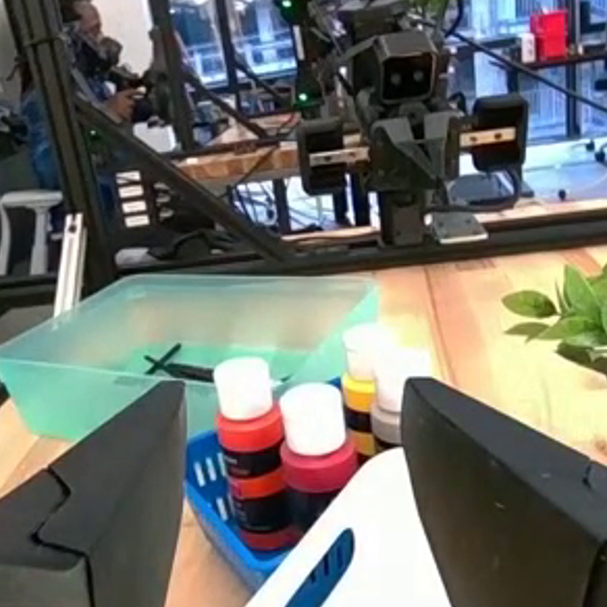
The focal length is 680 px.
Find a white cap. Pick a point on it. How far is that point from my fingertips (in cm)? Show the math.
Where the fingertips would meet: at (309, 416), depth ~ 10.9 cm
White cap: at (310, 402), depth ~ 29.6 cm
Ahead = object depth - fingertip depth = 29.6 - 10.9 = 18.7 cm
Right of the fingertips ~ 1.9 cm
Down from the fingertips ~ 2.6 cm
Total distance = sqrt(ahead**2 + right**2 + down**2) = sqrt(18.7**2 + 1.9**2 + 2.6**2) = 19.0 cm
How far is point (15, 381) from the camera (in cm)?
50.3
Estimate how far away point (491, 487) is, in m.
0.083
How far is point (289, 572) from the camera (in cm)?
23.9
